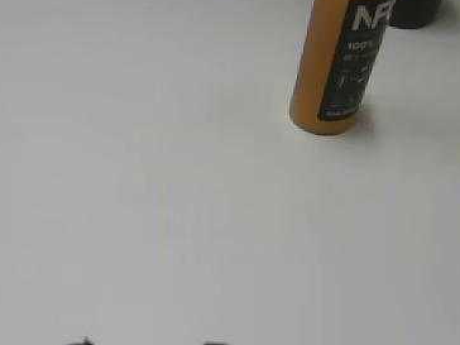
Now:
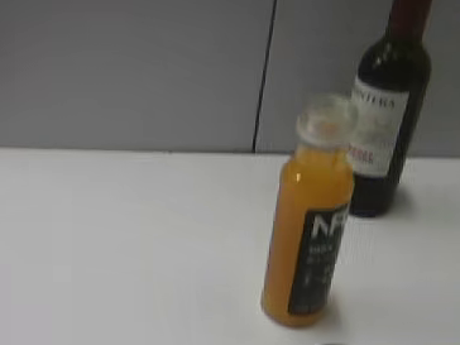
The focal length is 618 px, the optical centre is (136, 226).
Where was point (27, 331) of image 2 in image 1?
[47, 138]
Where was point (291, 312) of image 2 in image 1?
[321, 118]
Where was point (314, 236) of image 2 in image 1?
[354, 30]
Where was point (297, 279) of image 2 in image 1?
[331, 82]
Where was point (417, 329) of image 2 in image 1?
[452, 138]
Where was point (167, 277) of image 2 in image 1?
[191, 87]
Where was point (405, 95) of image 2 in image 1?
out of view
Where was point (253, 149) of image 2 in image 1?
out of view
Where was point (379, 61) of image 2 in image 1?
out of view
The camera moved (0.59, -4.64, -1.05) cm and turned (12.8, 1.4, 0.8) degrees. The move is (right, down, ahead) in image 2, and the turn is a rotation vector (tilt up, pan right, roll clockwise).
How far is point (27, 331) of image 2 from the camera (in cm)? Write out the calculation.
Same point in image 1: (47, 138)
Lens distortion: small
Corrected for the turn = (47, 138) rotated by (-12.8, -1.4, -0.8) degrees = (32, 278)
Parallax in y = 278 - 331 = -53 px
Pixels from centre = 278 - 226 = 52 px
Depth = (focal length · move down - pixels from centre · move ahead) / parallax = (618 · (-4.64) - 52 · (-1.05)) / (-53) = (-2867.52 - (-54.6)) / (-53) = -2812.92 / (-53) = 53.1 cm
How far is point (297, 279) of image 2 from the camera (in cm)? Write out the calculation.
Same point in image 1: (331, 82)
Lens distortion: small
Corrected for the turn = (331, 82) rotated by (-12.8, -1.4, -0.8) degrees = (309, 221)
Parallax in y = 221 - 279 = -58 px
Pixels from centre = 221 - 226 = -5 px
Depth = (focal length · move down - pixels from centre · move ahead) / parallax = (618 · (-4.64) - (-5) · (-1.05)) / (-58) = (-2867.52 - 5.25) / (-58) = -2872.77 / (-58) = 49.5 cm
